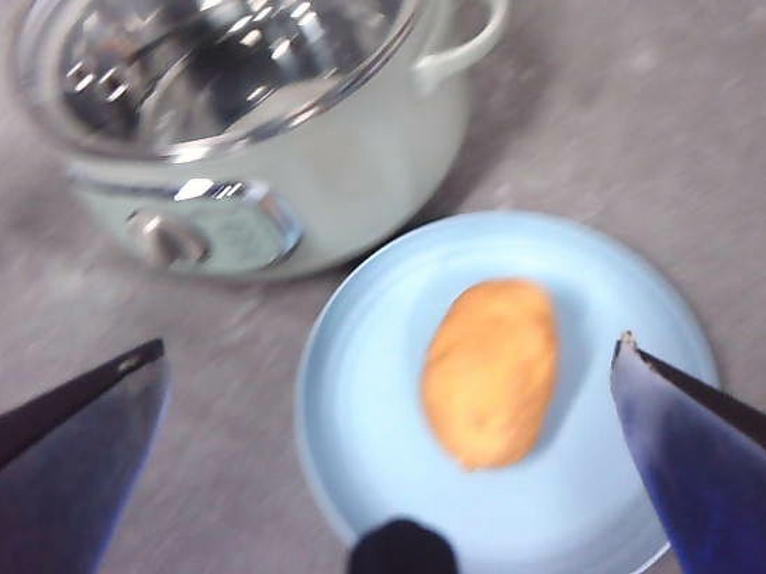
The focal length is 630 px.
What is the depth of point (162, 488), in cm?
8.6
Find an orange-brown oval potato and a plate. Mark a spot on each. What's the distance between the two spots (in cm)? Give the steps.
Orange-brown oval potato: pixel (489, 376), depth ≈ 28.1 cm
Plate: pixel (511, 532), depth ≈ 29.7 cm
Offset across the image ≈ 7.7 cm
Depth offset = 29.7 - 28.1 = 1.6 cm
Total distance = √(offset across the image² + depth offset²) = √(7.7² + 1.6²) = 7.9 cm
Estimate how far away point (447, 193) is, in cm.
41.4
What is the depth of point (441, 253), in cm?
37.3
